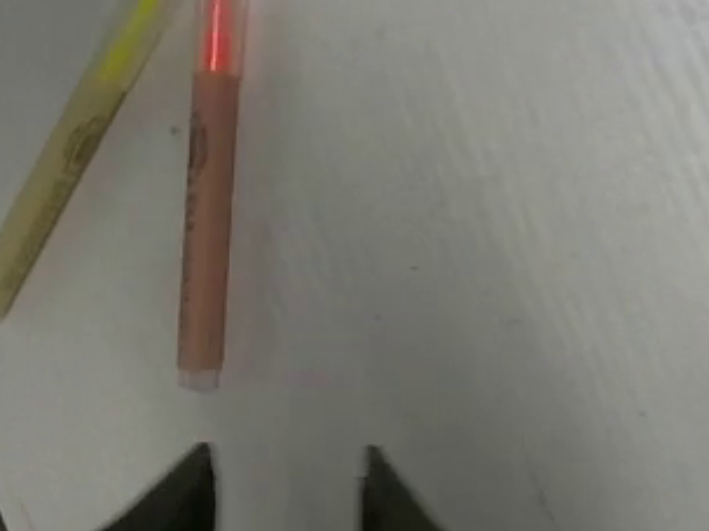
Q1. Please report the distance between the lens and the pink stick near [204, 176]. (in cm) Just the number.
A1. 23.6

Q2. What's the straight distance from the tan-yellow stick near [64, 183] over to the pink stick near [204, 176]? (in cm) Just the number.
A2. 4.2

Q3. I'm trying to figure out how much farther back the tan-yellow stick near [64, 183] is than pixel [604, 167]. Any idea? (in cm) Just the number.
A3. 3.3

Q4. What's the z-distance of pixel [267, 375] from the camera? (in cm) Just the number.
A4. 24.1

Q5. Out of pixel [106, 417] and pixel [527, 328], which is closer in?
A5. pixel [527, 328]

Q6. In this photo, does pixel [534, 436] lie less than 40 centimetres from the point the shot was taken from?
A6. Yes.

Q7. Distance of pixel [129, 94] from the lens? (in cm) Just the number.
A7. 24.8

